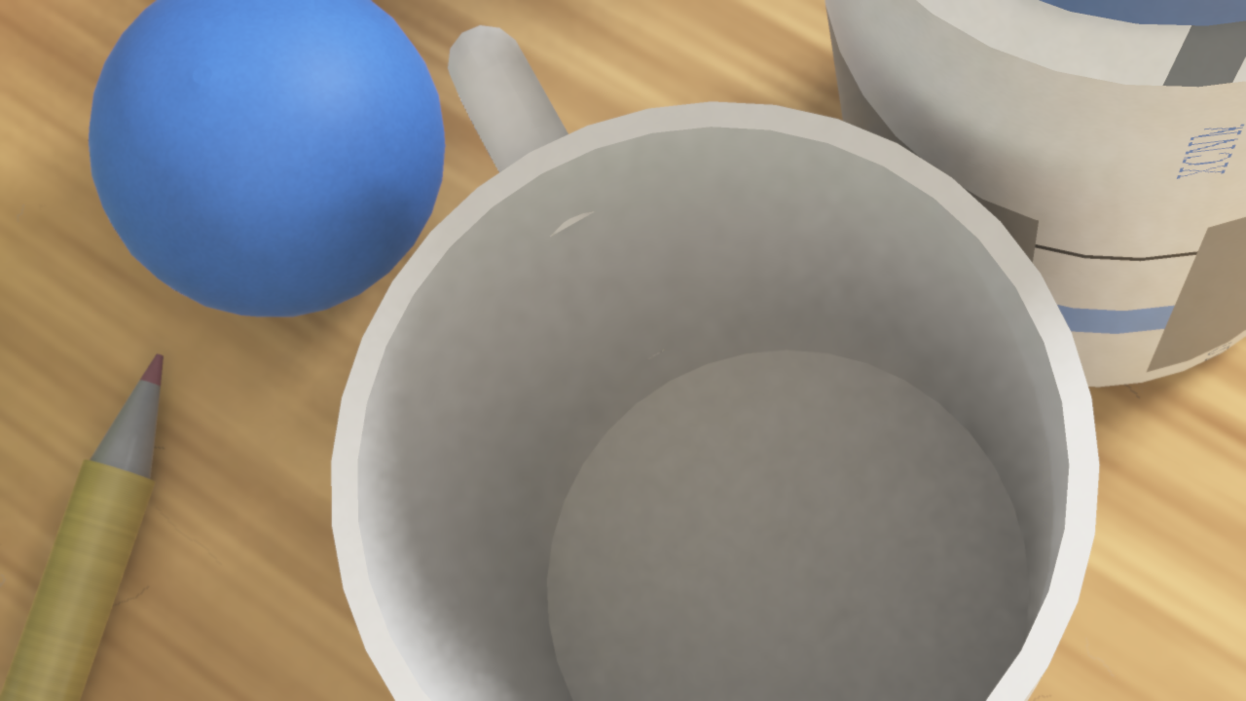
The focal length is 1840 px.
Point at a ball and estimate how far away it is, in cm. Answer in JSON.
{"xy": [267, 149], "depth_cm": 27.2}
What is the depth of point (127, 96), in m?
0.278
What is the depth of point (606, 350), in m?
0.273
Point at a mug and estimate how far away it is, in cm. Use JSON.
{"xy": [710, 422], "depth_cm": 30.1}
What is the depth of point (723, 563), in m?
0.295
